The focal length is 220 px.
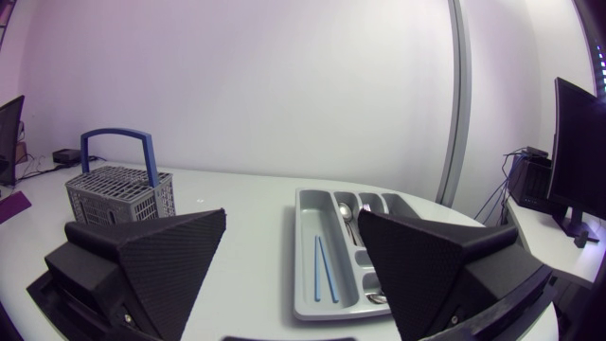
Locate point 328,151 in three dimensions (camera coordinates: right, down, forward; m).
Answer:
(0.127, -0.032, 0.804)

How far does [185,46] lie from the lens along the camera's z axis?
2.261ft

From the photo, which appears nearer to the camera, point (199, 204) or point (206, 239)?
point (206, 239)

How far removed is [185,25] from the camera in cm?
66.5

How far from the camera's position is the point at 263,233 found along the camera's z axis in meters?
0.426

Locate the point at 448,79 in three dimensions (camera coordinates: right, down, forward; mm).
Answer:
(691, -361, 737)

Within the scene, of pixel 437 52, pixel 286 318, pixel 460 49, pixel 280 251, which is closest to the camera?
pixel 286 318

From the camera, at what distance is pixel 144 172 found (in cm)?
36.6

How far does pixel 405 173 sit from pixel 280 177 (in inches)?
20.77

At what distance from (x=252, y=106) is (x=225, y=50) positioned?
244 millimetres

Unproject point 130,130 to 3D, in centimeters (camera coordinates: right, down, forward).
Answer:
(-27.0, -4.8, 27.7)

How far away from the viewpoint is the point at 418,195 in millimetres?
859

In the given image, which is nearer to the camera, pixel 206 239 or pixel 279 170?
pixel 206 239

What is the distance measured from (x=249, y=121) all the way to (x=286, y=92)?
0.564 feet

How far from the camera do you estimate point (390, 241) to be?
7.2 centimetres

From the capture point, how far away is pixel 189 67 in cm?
71.2

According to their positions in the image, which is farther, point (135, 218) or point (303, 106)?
point (303, 106)

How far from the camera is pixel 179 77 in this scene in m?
0.719

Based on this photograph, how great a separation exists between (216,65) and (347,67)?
0.487 meters

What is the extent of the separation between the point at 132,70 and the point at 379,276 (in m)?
1.076

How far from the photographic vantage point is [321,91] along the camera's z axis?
751 millimetres

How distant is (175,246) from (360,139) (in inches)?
31.49

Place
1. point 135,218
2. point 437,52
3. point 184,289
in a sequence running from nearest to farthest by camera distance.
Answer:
point 184,289, point 135,218, point 437,52
